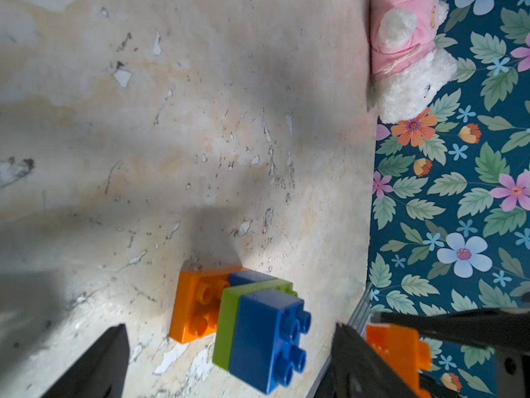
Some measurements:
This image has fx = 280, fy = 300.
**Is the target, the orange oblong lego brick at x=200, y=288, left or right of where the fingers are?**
That's left.

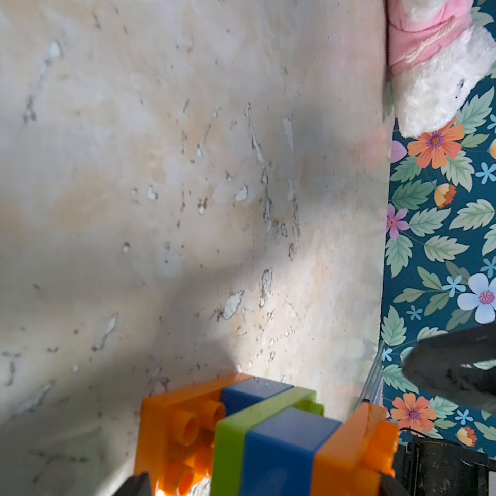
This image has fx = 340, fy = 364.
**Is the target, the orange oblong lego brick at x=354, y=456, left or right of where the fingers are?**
That's right.

